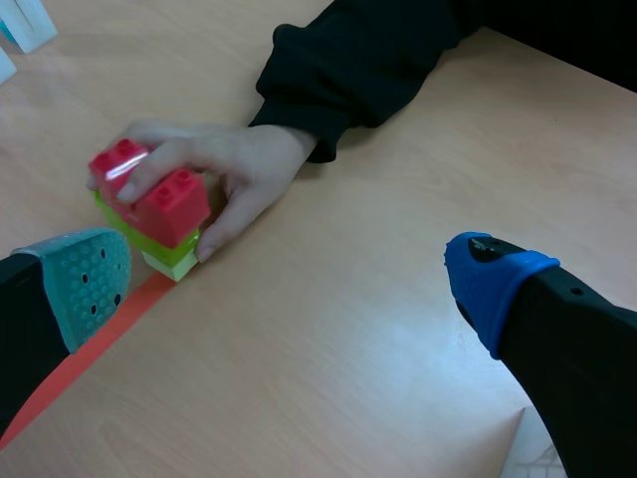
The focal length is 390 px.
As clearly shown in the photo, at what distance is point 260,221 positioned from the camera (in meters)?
0.350

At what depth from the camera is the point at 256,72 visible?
1.468ft

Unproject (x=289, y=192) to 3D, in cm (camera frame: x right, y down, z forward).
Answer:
(-3.4, -4.2, 36.7)

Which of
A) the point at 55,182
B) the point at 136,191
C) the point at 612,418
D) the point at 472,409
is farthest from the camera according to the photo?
the point at 55,182

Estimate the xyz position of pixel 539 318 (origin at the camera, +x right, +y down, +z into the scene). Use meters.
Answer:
(0.045, 0.017, 0.080)

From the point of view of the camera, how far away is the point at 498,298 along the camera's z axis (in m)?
0.091

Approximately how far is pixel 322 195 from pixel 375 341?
5.62 inches

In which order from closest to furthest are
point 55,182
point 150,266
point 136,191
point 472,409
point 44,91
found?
point 136,191, point 472,409, point 150,266, point 55,182, point 44,91

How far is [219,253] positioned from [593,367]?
0.976 feet

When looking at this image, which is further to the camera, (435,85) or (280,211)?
(435,85)

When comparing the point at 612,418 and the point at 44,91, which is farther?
the point at 44,91

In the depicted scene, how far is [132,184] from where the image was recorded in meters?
0.249

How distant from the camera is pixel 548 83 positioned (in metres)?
0.473

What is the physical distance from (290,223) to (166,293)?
118mm

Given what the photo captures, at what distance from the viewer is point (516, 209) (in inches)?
14.74

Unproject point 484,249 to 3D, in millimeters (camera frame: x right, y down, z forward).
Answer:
(39, 3, 96)

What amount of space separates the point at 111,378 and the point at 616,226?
1.507 ft

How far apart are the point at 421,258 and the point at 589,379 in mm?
276

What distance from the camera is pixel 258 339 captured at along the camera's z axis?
298mm

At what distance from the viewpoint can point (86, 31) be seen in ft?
1.514

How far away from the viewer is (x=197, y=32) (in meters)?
0.476
